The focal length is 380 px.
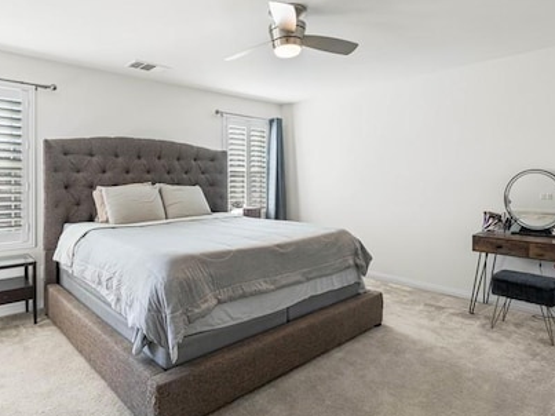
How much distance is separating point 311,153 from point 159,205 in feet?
9.04

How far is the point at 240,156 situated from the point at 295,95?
1.20m

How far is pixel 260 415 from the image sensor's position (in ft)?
7.16

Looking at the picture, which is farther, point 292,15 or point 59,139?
point 59,139

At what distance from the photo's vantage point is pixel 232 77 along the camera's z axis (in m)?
4.33

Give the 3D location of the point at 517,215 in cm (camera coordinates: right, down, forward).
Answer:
(229, 5, 397)

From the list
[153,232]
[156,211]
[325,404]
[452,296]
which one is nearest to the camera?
[325,404]

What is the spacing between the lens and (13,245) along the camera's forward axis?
3.36m

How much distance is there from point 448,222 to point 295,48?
116 inches

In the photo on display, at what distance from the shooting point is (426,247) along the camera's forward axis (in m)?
4.70

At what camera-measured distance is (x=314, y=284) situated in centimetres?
289

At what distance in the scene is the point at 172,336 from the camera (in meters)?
1.90

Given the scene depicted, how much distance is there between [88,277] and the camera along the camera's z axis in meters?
2.58

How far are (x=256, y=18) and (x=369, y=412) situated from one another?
8.81 feet

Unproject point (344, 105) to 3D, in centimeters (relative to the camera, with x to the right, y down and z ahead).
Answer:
(92, -145, 529)

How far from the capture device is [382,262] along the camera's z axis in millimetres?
5123

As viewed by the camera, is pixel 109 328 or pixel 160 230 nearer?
pixel 109 328

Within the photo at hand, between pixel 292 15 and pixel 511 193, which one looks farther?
pixel 511 193

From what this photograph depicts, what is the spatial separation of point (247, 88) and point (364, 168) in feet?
6.23

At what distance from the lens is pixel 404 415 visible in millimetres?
2284

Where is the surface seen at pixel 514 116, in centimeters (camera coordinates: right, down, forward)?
(233, -94, 400)

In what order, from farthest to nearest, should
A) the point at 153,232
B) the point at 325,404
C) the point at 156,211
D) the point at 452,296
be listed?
the point at 452,296 > the point at 156,211 > the point at 153,232 > the point at 325,404

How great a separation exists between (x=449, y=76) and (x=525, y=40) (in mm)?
903
